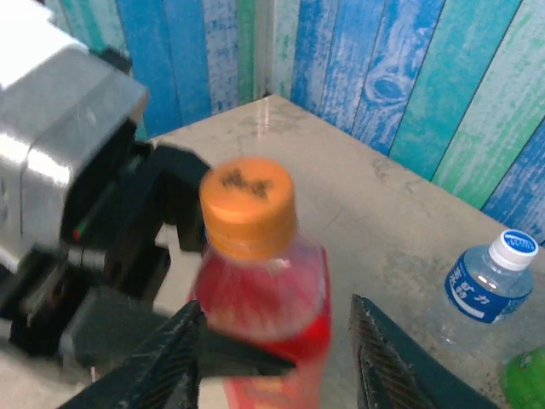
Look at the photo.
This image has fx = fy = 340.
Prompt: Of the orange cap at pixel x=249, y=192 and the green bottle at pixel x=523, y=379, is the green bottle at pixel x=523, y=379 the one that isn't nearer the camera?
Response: Yes.

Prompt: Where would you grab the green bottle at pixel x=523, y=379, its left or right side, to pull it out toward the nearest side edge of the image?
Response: Right.

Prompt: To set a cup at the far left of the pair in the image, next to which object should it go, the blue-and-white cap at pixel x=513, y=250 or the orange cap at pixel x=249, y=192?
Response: The orange cap.

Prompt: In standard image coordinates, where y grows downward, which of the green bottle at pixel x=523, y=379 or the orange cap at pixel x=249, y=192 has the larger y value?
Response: The green bottle.

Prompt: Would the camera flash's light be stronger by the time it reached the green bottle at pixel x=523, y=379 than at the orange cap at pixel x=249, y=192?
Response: No.

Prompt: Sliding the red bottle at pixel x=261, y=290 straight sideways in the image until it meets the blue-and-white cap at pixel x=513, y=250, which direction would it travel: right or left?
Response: Right.

